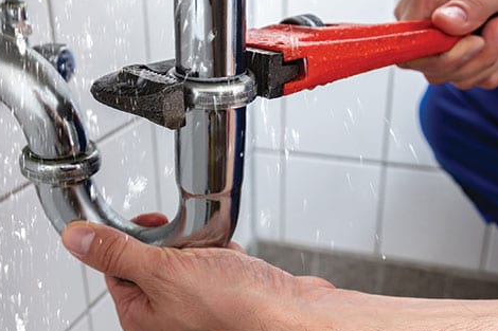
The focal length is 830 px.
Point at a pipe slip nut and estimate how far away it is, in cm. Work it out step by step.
Position in the image: (60, 167)
Opposite edges: (21, 169), (101, 165)
Size in pixels = √((101 - 21)² + (169 - 165)²) = 80 px
Actual size ≈ 4.6 cm
Depth = focal length · actual size / size in pixels = 830 · 4.6 / 80 = 47.7 cm
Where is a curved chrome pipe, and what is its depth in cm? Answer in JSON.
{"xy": [71, 138], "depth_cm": 47.2}
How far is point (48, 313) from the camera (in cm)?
65.8
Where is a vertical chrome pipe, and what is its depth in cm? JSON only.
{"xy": [210, 19], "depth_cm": 43.9}
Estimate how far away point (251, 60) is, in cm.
46.7
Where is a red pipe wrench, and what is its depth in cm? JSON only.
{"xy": [363, 48], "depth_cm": 52.5}
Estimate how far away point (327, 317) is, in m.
0.52
